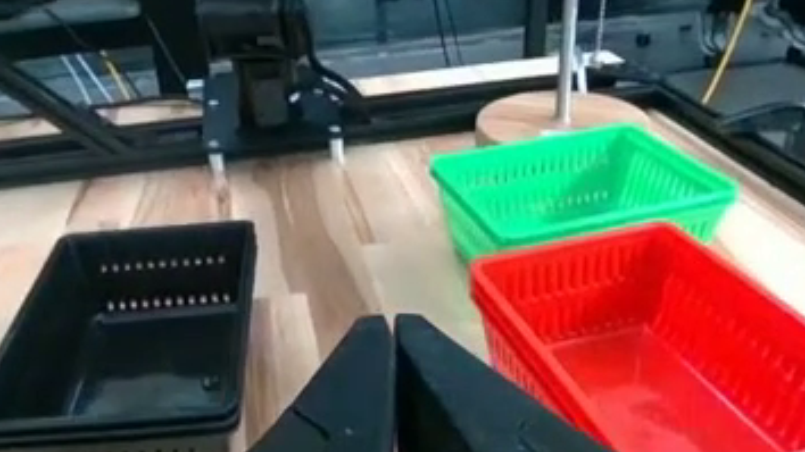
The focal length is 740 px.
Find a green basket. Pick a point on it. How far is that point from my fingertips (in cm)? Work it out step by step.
Where the fingertips would meet: at (393, 342), depth: about 10.9 cm
Green basket: at (551, 187), depth: about 50.0 cm
Ahead = object depth - fingertip depth = 50.0 - 10.9 = 39.1 cm
Right of the fingertips: about 14.5 cm
Down from the fingertips: about -3.9 cm
Straight-line distance = sqrt(ahead^2 + right^2 + down^2) = sqrt(39.1^2 + 14.5^2 + (-3.9)^2) = 41.9 cm
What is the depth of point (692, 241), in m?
0.358
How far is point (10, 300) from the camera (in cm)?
48.3
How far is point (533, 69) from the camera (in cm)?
79.9
